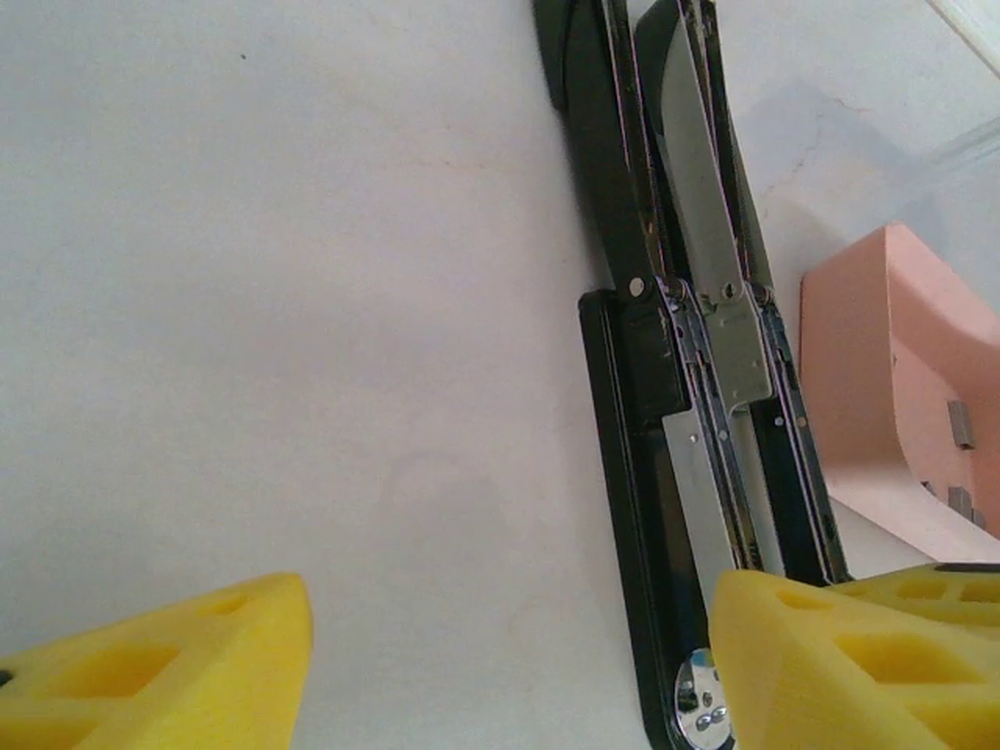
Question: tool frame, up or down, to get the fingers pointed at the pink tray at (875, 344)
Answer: down

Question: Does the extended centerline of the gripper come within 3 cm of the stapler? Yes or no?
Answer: no

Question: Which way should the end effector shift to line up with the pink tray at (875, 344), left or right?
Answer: right

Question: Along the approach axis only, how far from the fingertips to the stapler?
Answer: roughly 9.5 cm

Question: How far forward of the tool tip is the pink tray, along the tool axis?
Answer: roughly 15.9 cm

